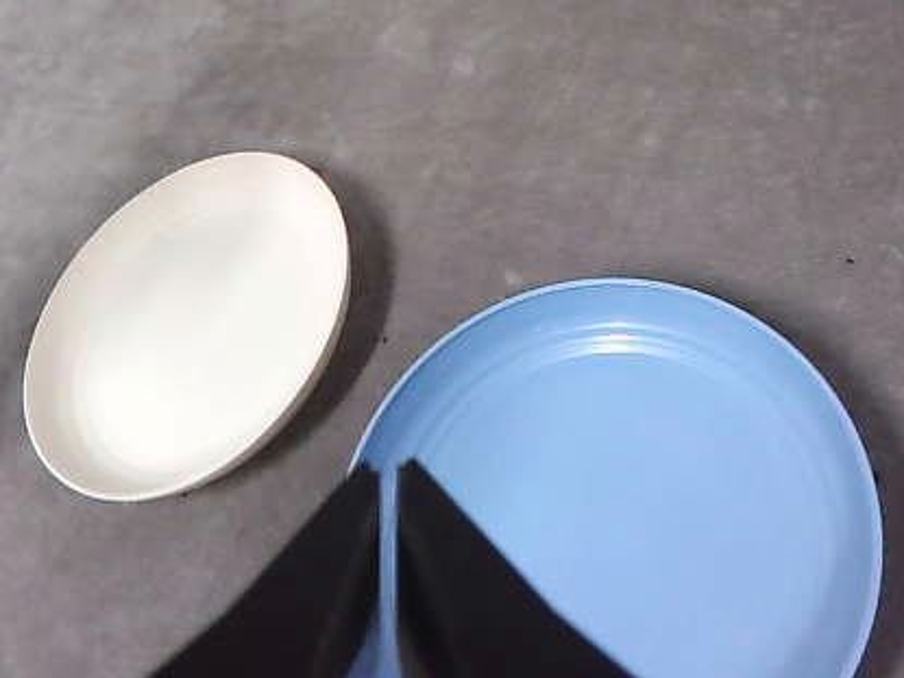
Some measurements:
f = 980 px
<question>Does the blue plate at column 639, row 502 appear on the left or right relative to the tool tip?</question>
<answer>Right, judging by the image.</answer>
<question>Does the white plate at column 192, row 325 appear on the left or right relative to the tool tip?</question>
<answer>Left, judging by the image.</answer>
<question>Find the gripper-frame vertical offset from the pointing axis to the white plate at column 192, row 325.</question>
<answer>You'd move 15.2 centimeters down.</answer>
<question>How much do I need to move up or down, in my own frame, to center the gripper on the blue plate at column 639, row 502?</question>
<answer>About 14.7 centimeters down.</answer>
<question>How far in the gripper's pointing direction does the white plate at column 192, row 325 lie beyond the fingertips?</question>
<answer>That'd be 37.4 centimeters.</answer>
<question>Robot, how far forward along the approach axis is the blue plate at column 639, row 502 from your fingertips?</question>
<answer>It's 20.6 centimeters.</answer>
